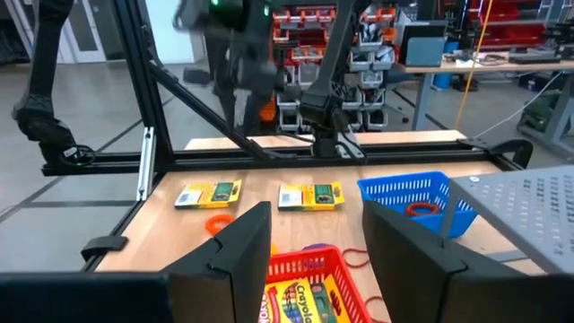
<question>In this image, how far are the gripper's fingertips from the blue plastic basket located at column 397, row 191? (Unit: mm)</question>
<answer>432 mm away.</answer>
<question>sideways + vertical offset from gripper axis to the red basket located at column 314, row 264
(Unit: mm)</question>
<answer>The sideways and vertical offset from the gripper's axis to the red basket located at column 314, row 264 is 21 mm to the right and 185 mm down.</answer>
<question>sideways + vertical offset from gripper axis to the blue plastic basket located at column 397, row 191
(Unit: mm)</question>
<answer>Move the gripper 178 mm to the right and 167 mm down.</answer>
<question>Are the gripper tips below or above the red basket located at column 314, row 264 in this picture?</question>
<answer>The gripper tips appear above the red basket located at column 314, row 264 in the picture.</answer>
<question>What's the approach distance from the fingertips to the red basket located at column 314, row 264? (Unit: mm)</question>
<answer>Roughly 192 mm.</answer>
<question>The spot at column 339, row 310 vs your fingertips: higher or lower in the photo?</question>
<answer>The spot at column 339, row 310 is lower in the photo.</answer>
